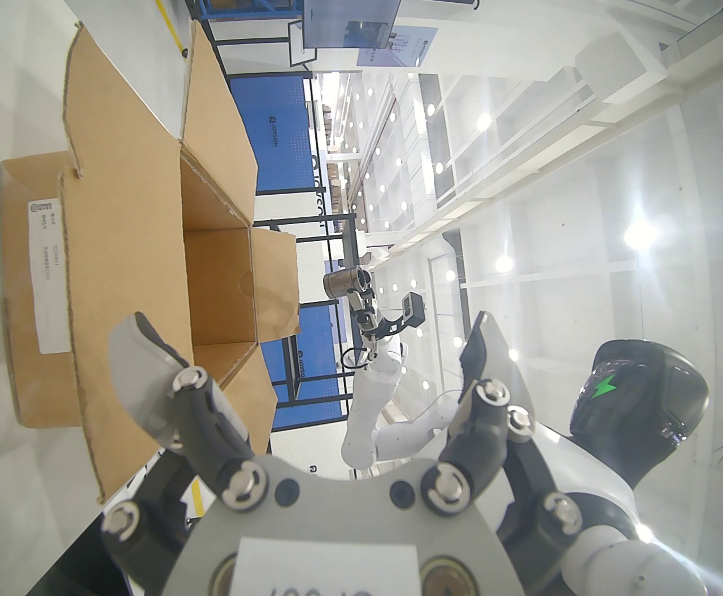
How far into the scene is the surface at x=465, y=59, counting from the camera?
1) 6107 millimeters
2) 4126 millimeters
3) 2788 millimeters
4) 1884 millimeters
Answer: 3
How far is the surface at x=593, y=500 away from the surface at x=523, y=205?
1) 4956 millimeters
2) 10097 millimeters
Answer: 1
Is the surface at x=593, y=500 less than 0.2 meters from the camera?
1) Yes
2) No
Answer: 2
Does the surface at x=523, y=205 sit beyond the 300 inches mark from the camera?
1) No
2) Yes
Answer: 1
